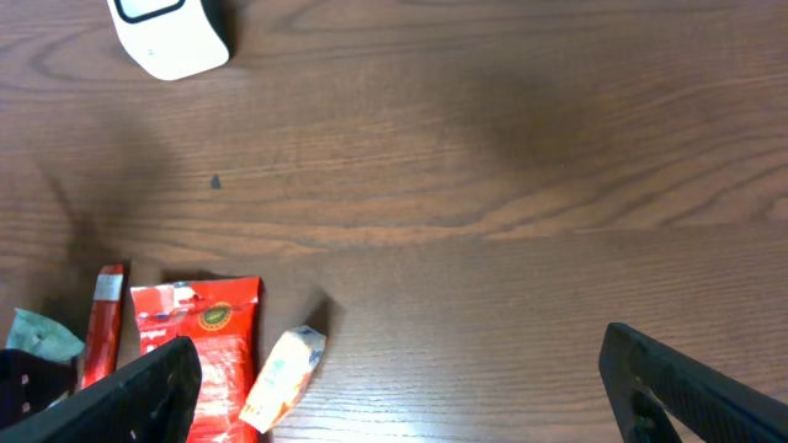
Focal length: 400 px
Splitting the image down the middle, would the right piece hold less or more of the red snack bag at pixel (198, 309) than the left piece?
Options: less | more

less

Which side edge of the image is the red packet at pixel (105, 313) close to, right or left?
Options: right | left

left

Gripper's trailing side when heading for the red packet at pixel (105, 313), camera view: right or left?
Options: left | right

right

